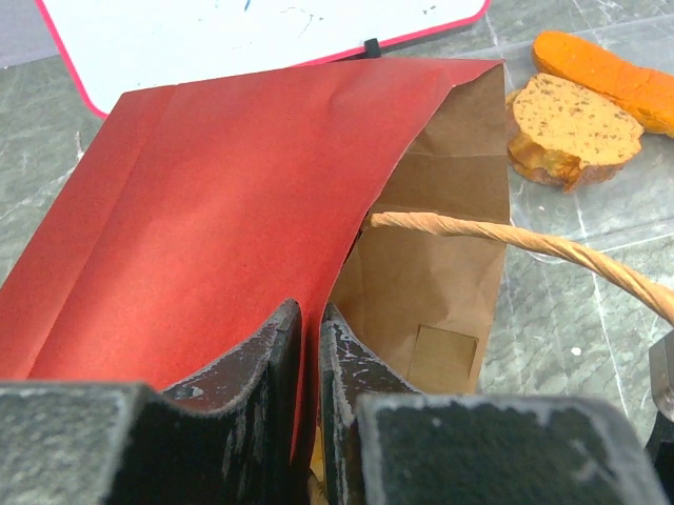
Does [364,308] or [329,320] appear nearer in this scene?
[329,320]

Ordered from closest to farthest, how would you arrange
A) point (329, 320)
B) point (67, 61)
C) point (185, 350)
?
point (329, 320) < point (185, 350) < point (67, 61)

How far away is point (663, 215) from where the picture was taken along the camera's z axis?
16.38 inches

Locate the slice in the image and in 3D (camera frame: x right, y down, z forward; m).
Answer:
(572, 133), at (0.200, -0.102, 0.390)

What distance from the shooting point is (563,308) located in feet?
1.229

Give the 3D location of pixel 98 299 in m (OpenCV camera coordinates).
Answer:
(-0.106, 0.021, 0.199)

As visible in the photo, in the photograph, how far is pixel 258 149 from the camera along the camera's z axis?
0.686 feet

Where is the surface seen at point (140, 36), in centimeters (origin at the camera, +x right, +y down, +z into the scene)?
(-17.5, -19.3, 39.8)

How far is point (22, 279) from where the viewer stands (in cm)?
22.0

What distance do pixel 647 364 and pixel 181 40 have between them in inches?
18.85

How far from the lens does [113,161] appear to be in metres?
0.244

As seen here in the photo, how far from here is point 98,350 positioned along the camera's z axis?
185 mm

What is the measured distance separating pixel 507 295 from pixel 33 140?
18.40 inches

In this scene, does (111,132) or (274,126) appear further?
(111,132)

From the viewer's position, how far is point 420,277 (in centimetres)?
30.4

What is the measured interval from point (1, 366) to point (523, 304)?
352 millimetres

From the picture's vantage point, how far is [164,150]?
0.233 m

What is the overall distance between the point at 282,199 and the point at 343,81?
71 mm
